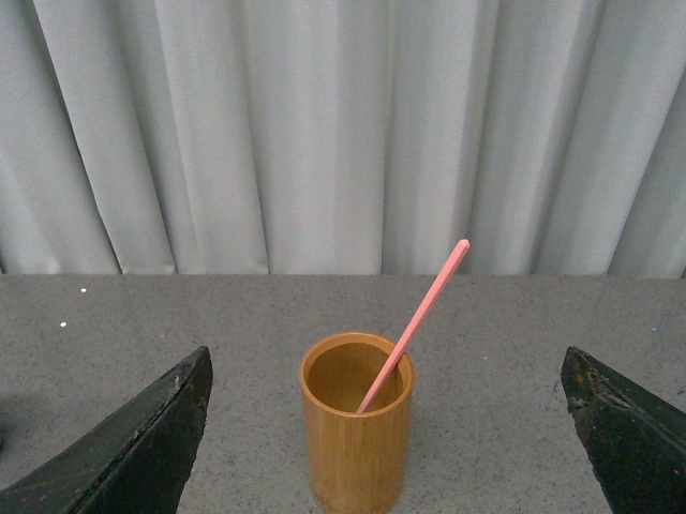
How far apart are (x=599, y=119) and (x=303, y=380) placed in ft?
1.747

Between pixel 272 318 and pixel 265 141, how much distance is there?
231 mm

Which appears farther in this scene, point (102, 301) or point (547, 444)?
point (102, 301)

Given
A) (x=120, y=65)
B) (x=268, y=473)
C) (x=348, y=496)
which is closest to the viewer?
(x=348, y=496)

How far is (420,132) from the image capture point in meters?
0.560

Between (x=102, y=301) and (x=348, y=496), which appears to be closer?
(x=348, y=496)

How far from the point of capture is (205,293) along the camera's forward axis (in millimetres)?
593

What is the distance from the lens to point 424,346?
0.503 m

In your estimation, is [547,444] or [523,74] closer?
[547,444]

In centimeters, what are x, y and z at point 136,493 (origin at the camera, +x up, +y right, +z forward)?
(-3.9, -3.4, 7.0)

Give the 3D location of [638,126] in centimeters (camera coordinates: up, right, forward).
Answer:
(17.2, 37.4, 53.6)

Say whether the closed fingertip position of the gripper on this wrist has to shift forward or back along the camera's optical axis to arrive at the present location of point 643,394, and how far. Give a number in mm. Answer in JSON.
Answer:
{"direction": "back", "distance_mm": 20}

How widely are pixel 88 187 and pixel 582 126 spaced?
2.215 ft

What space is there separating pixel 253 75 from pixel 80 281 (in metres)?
0.388

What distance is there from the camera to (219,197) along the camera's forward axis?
1.850ft

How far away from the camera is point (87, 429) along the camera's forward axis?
40.7cm

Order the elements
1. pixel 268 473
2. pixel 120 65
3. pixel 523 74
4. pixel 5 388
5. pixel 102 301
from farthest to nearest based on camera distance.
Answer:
1. pixel 102 301
2. pixel 523 74
3. pixel 120 65
4. pixel 5 388
5. pixel 268 473

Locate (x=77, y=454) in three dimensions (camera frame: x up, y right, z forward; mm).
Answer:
(-30, -41, 66)

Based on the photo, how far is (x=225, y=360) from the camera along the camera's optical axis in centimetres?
48.6

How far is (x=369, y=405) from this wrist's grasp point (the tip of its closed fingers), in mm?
237

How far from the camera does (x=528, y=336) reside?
1.699 ft

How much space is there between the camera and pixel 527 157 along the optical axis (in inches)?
22.47

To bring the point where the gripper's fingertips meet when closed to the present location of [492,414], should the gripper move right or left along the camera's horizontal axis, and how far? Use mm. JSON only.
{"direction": "right", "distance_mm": 139}

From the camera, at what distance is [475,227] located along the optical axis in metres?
0.653

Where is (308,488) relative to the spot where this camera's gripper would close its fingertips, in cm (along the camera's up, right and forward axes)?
(-16.8, -3.8, 25.6)

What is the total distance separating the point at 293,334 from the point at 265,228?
0.180 metres

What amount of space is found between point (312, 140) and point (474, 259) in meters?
0.321
